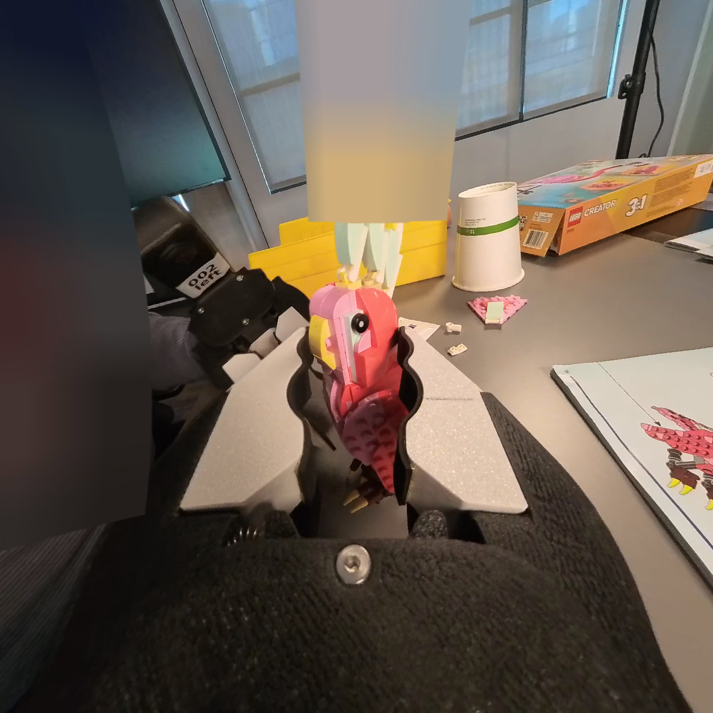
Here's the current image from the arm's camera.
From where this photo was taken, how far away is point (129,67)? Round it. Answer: 44 inches.
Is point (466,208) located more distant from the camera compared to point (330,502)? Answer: Yep.
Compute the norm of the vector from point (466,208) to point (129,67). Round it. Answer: 60 inches.
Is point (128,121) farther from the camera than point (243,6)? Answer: Nope.
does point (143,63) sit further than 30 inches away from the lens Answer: Yep.
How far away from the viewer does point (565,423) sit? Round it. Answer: 8 inches.
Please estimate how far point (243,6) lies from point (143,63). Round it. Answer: 67 inches.
